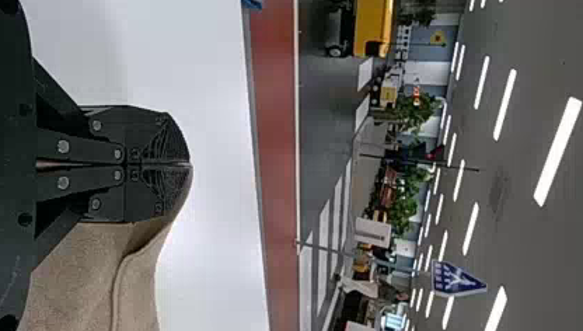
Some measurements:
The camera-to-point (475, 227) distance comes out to 622 cm.
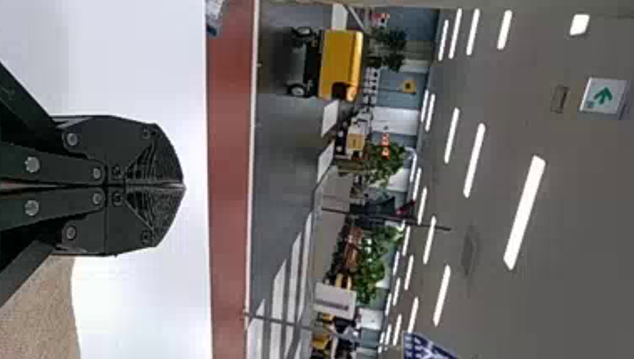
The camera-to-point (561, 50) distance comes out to 366 cm.
